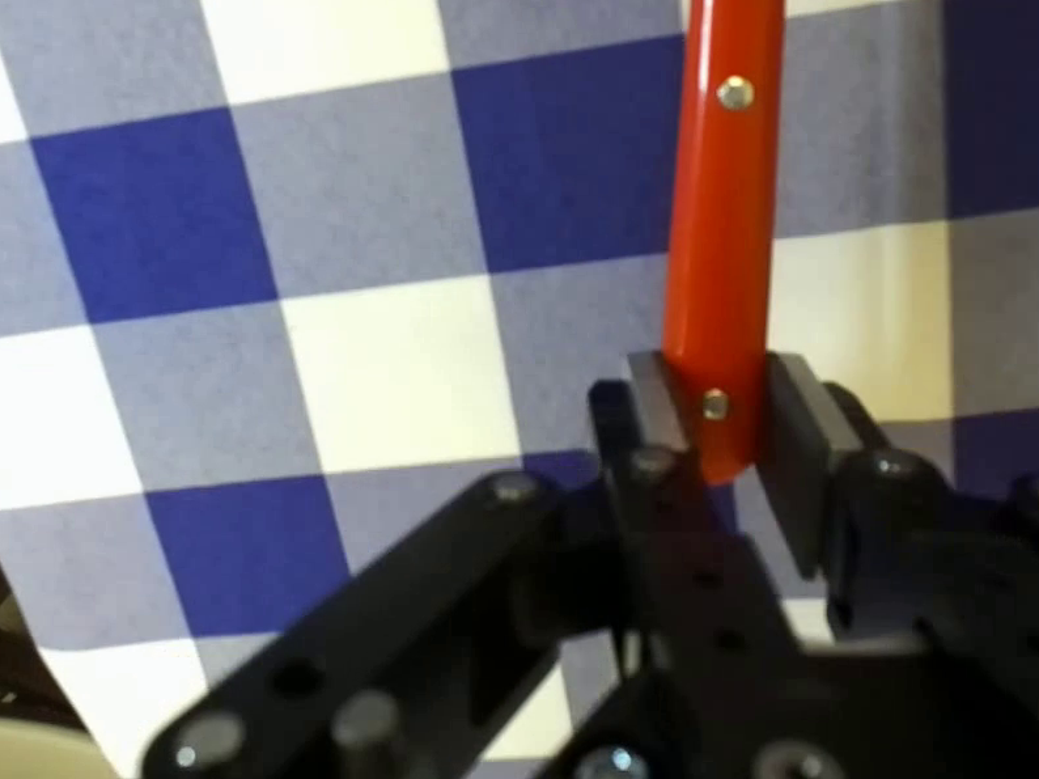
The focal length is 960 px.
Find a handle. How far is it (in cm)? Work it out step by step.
Pixel: (725, 206)
Endpoints: (672, 216), (772, 222)
Size in pixels = sqrt((772 - 672)**2 + (222 - 216)**2) = 100 px
Real size ~ 1.6 cm
Distance from the camera = focal length * real size / size in pixels = 960 * 1.6 / 100 = 15.4 cm
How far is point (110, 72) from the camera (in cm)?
19.0
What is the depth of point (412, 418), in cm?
21.1
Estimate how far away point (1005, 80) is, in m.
0.173
